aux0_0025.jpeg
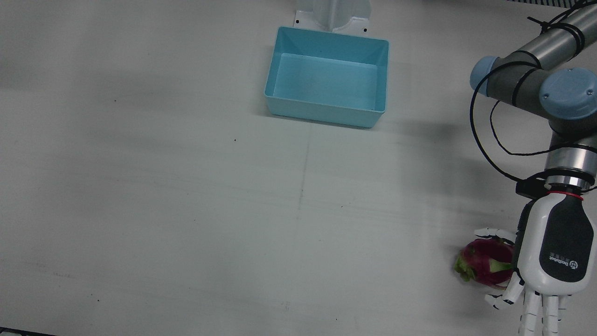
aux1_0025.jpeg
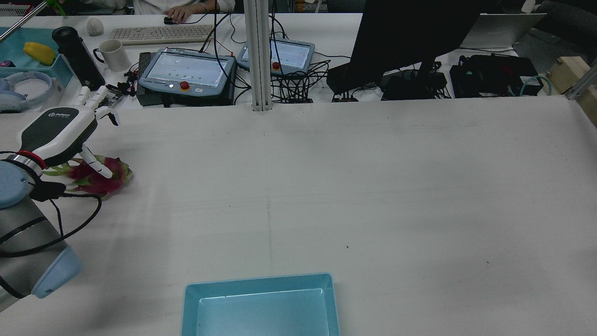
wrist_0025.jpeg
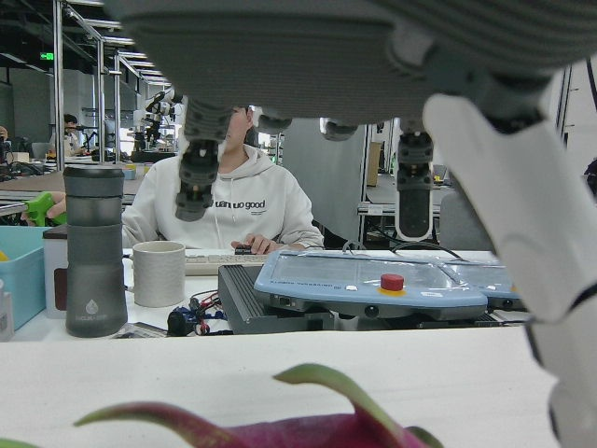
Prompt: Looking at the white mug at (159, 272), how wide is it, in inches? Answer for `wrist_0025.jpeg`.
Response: Somewhere near 3.2 inches.

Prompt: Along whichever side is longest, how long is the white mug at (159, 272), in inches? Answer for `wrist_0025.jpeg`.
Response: Looks like 4.6 inches.

